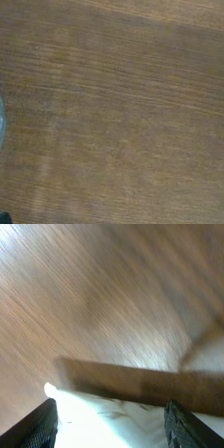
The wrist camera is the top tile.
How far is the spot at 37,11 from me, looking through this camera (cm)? 44.2 centimetres
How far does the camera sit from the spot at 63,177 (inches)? 15.6 inches
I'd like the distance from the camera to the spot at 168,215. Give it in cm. 37.6 centimetres
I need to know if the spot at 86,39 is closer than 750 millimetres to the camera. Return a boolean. true
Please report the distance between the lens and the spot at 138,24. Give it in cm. 42.7 centimetres
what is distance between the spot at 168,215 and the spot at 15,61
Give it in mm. 239 millimetres
